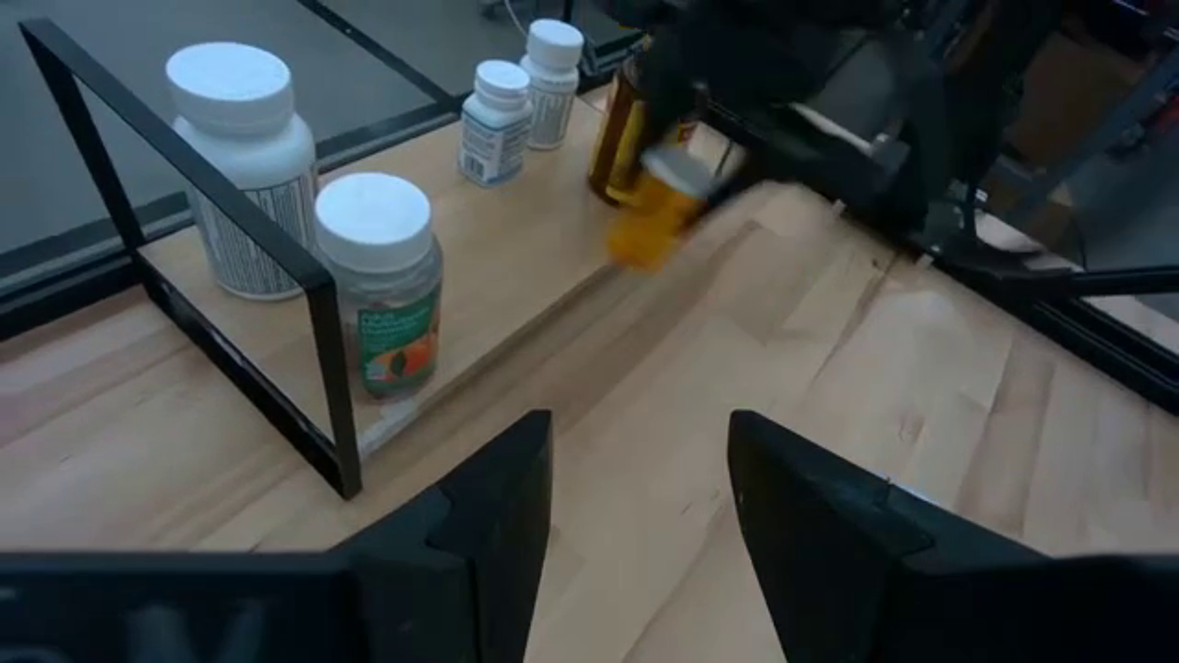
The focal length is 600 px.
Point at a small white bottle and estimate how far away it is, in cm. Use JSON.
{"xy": [498, 109], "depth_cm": 43.1}
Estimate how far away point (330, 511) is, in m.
0.338
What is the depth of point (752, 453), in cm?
9.3
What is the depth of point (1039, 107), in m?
2.209
